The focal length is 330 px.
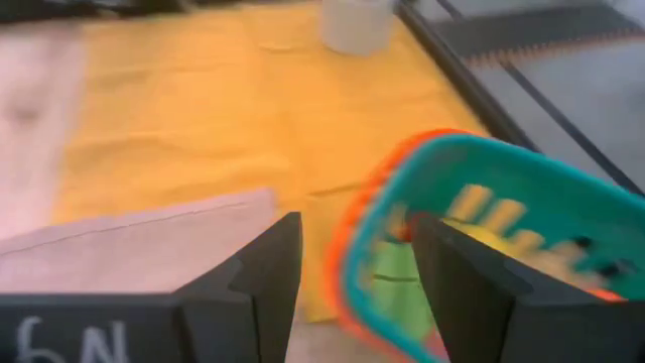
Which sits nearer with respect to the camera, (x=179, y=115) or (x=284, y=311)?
(x=284, y=311)

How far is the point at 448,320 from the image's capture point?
80mm

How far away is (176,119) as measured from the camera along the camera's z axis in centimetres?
35.6

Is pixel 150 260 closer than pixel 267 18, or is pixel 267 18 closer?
pixel 150 260

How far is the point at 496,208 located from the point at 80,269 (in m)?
0.333

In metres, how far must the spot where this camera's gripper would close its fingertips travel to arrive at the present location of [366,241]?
0.084

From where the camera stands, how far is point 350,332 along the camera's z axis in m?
0.242

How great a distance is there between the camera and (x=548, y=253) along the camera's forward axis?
0.246m

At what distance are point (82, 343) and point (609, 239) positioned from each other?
300mm

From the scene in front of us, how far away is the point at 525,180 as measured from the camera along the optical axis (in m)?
0.238

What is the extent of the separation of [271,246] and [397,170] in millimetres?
156

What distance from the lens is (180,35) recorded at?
0.446m

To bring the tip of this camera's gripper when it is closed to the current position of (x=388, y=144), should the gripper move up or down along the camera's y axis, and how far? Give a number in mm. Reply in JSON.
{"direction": "up", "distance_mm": 56}

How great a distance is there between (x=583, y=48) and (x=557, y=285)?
262.8cm

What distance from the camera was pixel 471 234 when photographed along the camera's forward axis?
262 mm

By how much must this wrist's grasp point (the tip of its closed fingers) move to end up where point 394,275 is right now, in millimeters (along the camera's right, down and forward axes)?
(41, 48, 118)

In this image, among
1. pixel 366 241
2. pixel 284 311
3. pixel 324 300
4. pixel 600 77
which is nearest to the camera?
pixel 284 311

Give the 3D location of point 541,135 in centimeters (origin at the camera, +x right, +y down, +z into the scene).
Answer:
(104.3, -20.9, 153.4)

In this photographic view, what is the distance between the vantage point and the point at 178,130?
13.67 inches

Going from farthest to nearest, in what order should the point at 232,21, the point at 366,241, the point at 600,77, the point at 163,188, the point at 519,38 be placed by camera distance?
the point at 519,38, the point at 600,77, the point at 232,21, the point at 163,188, the point at 366,241

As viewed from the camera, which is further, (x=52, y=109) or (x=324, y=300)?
(x=52, y=109)

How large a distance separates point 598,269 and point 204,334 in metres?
0.298

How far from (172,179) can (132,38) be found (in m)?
0.253

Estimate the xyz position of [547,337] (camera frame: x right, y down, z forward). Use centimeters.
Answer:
(3.4, 2.4, 4.9)

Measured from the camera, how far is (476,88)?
0.390m

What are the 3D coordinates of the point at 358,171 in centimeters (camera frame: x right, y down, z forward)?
(3.7, -0.8, 32.8)

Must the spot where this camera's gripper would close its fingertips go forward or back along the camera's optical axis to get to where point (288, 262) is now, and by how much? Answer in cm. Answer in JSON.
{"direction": "back", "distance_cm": 1.8}
